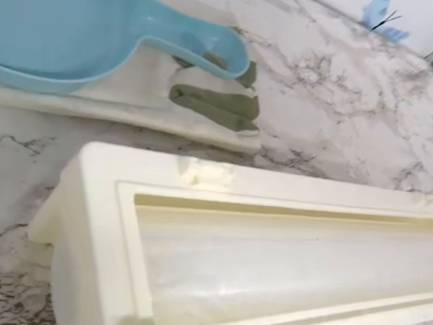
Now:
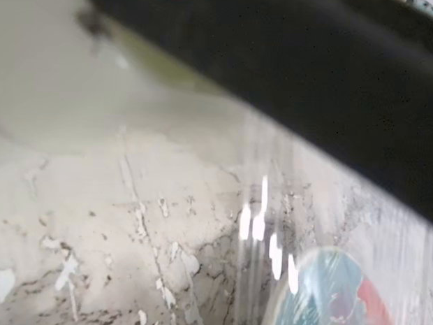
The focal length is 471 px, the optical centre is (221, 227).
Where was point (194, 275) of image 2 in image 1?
out of view
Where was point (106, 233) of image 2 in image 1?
out of view
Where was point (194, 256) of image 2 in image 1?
out of view
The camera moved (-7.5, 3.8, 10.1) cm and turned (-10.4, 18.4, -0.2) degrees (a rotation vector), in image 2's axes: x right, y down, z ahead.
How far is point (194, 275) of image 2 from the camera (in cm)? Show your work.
Match in image 1: out of view, so can't triangulate
Estimated depth ~ 18.1 cm
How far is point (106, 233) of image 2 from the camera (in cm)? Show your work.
Match in image 1: out of view, so can't triangulate
Estimated depth ~ 14.6 cm
